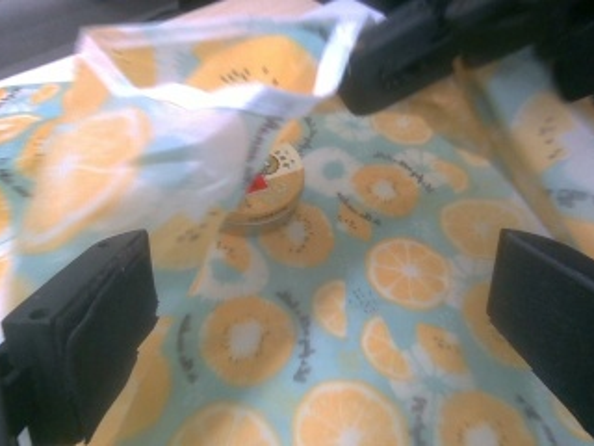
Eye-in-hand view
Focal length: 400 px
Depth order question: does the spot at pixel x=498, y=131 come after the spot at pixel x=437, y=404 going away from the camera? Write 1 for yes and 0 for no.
0
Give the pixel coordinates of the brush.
No brush visible.
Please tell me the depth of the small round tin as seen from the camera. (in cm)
About 25.6 centimeters.
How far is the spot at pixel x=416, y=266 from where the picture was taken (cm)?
About 23.8 centimeters.
